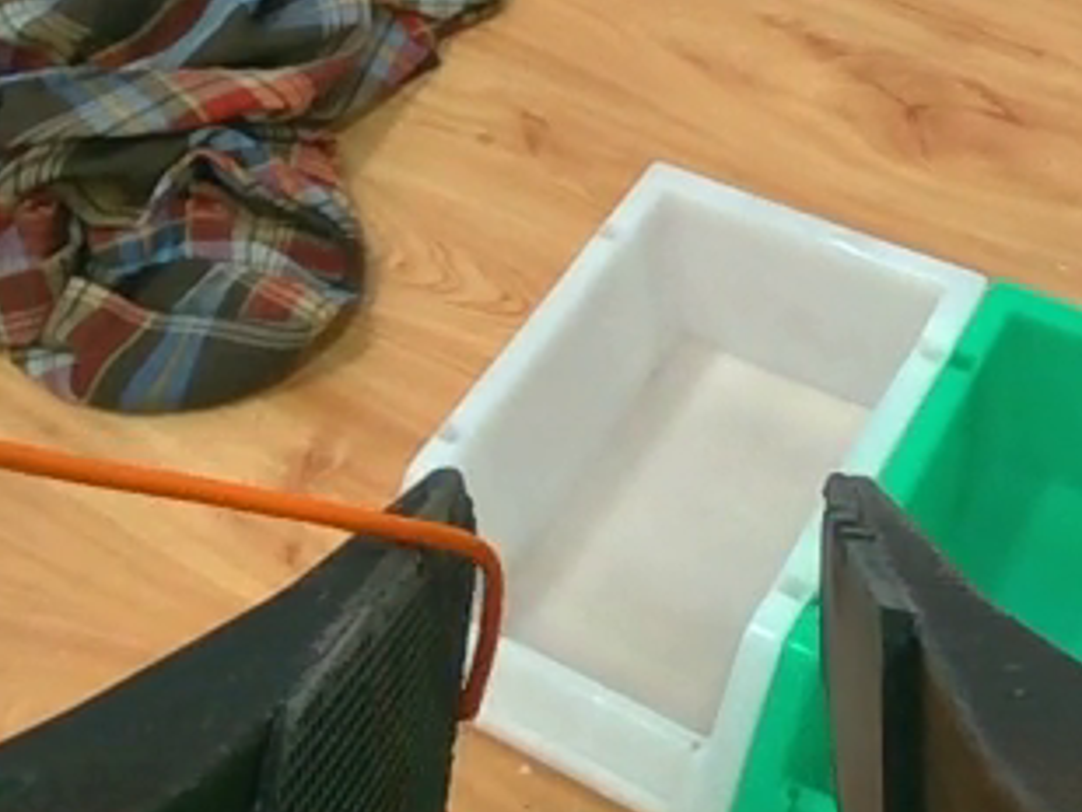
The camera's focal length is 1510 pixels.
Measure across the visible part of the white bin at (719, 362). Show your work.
True span ≈ 18.5 cm
Opposite edges: (521, 747), (777, 207)
Span in pixels = √((777 − 521)² + (747 − 207)²) = 598 px
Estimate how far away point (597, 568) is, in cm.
49.6
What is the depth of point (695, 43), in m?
0.664
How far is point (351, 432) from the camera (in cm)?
54.0
